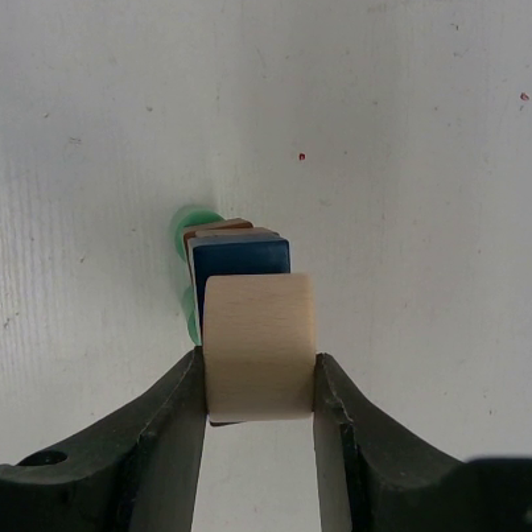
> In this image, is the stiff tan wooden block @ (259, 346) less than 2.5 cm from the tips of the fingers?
yes
